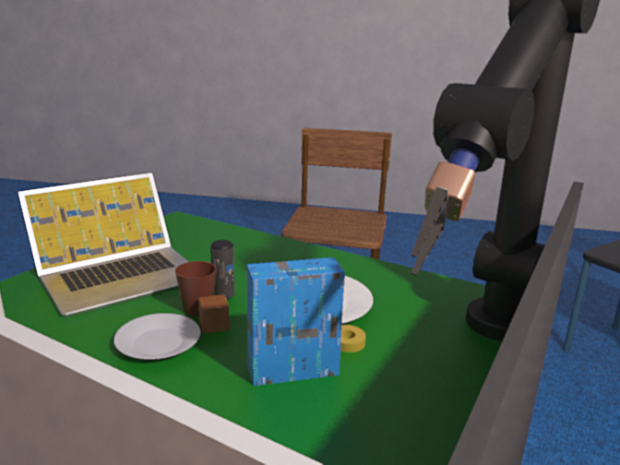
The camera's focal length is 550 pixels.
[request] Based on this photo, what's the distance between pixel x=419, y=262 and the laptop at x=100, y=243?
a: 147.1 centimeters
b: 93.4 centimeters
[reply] b: 93.4 centimeters
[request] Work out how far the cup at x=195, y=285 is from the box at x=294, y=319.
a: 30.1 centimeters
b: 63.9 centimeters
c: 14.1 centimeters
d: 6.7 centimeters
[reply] a: 30.1 centimeters
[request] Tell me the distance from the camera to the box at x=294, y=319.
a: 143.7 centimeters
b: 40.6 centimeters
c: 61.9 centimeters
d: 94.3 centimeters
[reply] d: 94.3 centimeters
